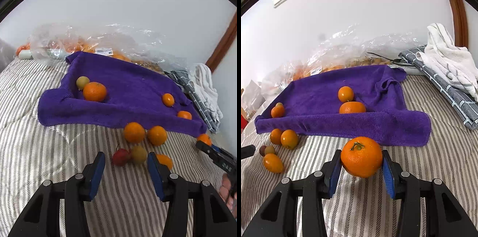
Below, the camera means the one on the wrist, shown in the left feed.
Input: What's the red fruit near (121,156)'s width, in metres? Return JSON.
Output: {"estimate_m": 0.025}
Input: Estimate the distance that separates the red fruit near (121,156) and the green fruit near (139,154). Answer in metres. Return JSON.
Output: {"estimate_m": 0.025}
